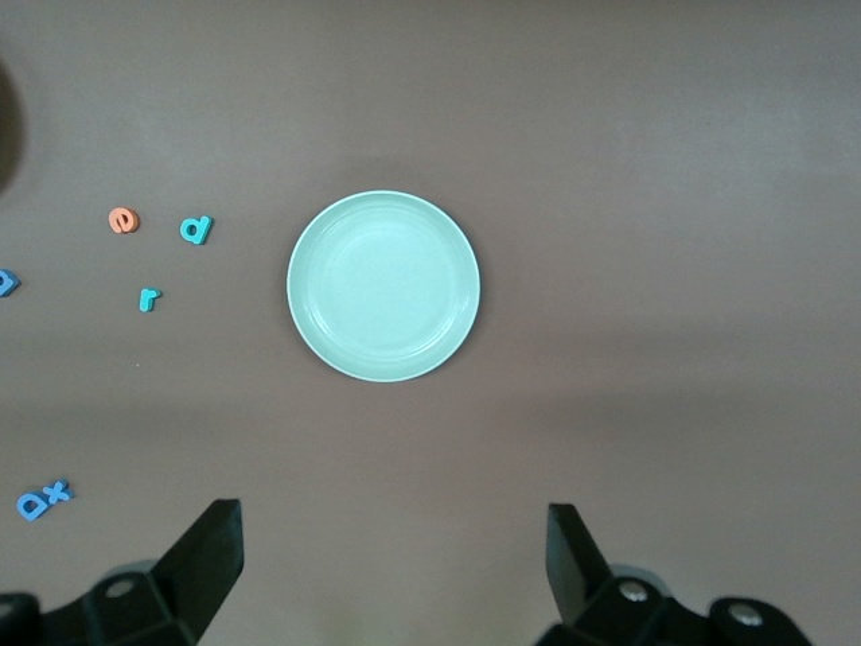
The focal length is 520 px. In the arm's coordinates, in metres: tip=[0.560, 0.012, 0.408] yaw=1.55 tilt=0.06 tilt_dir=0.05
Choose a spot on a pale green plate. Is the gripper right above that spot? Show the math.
Pale green plate: pixel (384, 285)
Where the gripper would land: (418, 316)
Error right in the picture ≈ -0.036 m
Error up in the picture ≈ 0.033 m
Picture right, in the arm's axes = (cos(yaw), sin(yaw)) = (cos(1.55), sin(1.55)) = (0.021, 1.000)
Picture up, in the arm's axes = (-sin(yaw), cos(yaw)) = (-1.000, 0.021)
Move = error right · picture right + error up · picture up = -0.036 · (0.021, 1.000) + 0.033 · (-1.000, 0.021) = (-0.034, -0.035) m
Target = tip + move = (0.560, 0.012) + (-0.034, -0.035) = (0.526, -0.023) m
Length of the move = √((-0.034)² + (-0.035)²) = 0.049 m
Lined up (within 0.02 m)? 0.049 ≥ 0.02, so no
